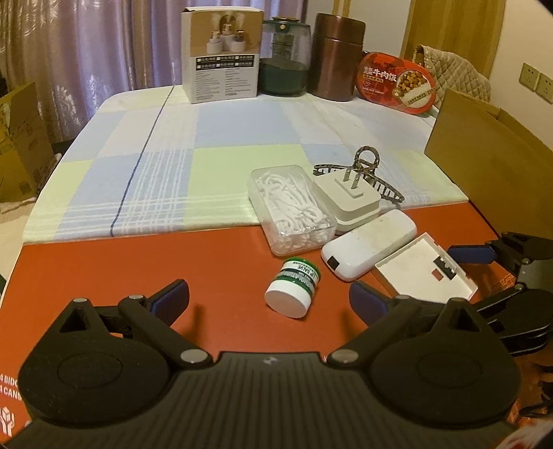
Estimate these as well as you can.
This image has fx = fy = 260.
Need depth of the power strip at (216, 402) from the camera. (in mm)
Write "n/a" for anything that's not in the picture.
n/a

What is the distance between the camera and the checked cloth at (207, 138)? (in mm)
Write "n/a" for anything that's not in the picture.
about 339 millimeters

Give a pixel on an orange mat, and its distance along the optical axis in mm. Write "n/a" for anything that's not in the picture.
(138, 269), 190 millimeters

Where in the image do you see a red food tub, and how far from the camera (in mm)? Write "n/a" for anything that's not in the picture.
(397, 86), 494 millimeters

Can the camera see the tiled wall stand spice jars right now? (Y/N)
N

